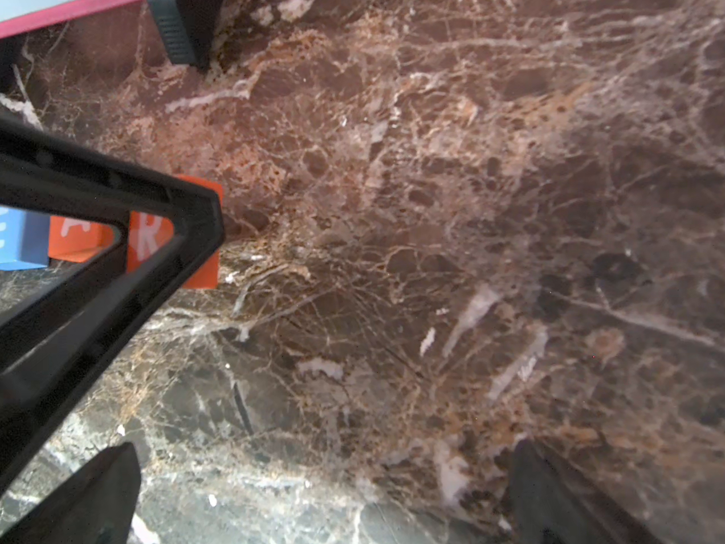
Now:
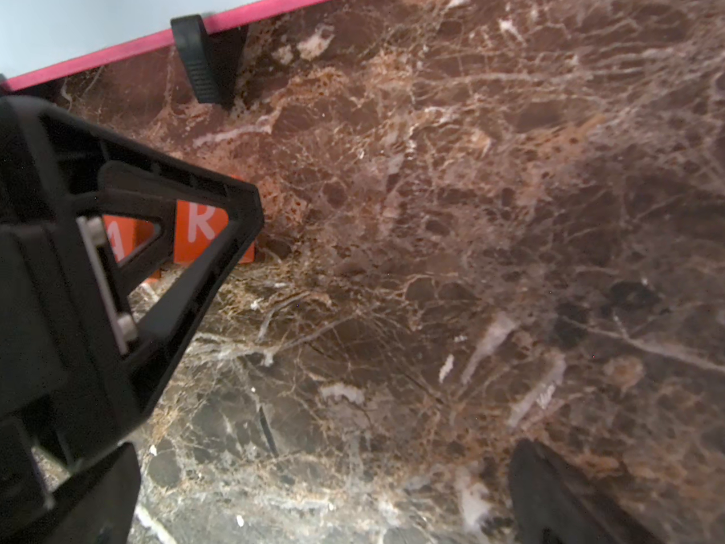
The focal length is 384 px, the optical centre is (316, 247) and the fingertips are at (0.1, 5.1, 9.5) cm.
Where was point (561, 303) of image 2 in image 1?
[545, 274]
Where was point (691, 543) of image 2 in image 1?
[665, 511]
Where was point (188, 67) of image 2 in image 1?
[160, 25]
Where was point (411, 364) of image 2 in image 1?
[391, 337]
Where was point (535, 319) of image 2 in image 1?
[518, 291]
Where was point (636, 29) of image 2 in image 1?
out of view
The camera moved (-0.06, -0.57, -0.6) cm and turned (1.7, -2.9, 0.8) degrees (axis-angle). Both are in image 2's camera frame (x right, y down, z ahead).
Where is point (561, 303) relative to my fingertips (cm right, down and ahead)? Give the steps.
Match in image 1: (545, 274)
Lens distortion: small, but non-square pixels can throw off triangulation
Depth ≈ 11.2 cm
Right of the camera = (x - centre x) · depth / focal length = (561 - 316) · 11.2 / 384 = 7.1 cm
Down from the camera = (y - centre y) · depth / focal length = (303 - 247) · 11.2 / 384 = 1.6 cm
Offset = (right, down, depth) - fingertips = (7.1, 1.6, 11.2) - (0.1, 5.1, 9.5) = (7.0, -3.5, 1.7) cm
Between the fingers? no
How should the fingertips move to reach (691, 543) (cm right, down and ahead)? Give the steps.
Match in image 1: (665, 511)
Lens distortion: small
Without the rotation = (665, 511) rotated by (-1.7, 2.9, -0.8) degrees = (715, 537)
Parallax in x = 715 - 691 = 24 px
Pixels from centre = 715 - 316 = 399 px
Depth = (focal length · move right - pixels from centre · move ahead) / parallax = (384 · (-0.06) - 399 · (-0.6)) / 24 = (-23.04 - (-239.4)) / 24 = 216.36 / 24 = 9.0 cm
Right of the camera ≈ 8.8 cm
Down from the camera ≈ 6.5 cm
Offset = (right, down, depth) - fingertips = (8.8, 6.5, 9.0) - (0.1, 5.1, 9.5) = (8.7, 1.4, -0.5) cm
Between the fingers? no
